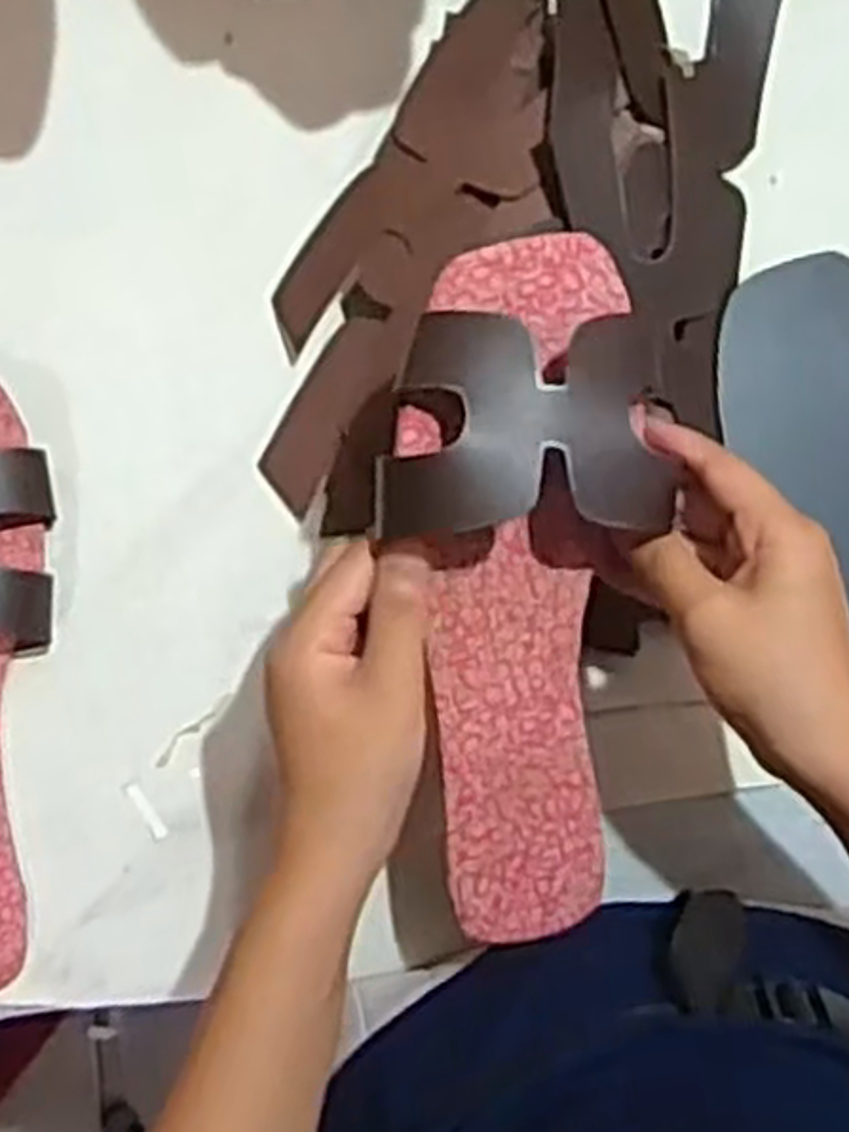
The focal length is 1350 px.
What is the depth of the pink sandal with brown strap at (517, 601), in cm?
45.7
